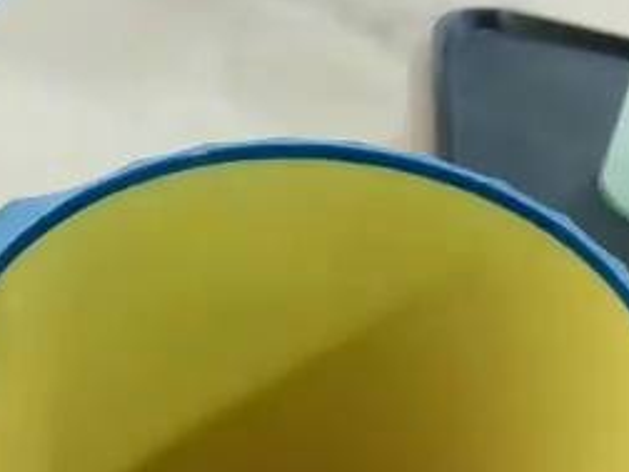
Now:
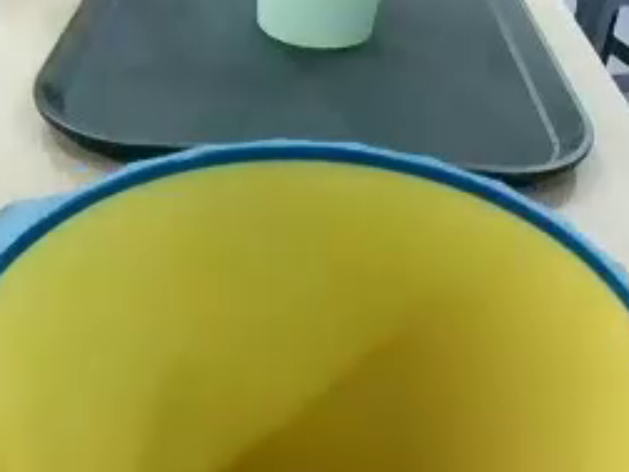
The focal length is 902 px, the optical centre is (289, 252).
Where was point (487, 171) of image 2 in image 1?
out of view
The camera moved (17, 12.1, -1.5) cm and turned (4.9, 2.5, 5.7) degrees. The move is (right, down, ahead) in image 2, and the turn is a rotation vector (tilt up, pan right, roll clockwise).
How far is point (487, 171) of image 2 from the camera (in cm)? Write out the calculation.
Same point in image 1: out of view, so can't triangulate
Depth by eye ≈ 38.8 cm
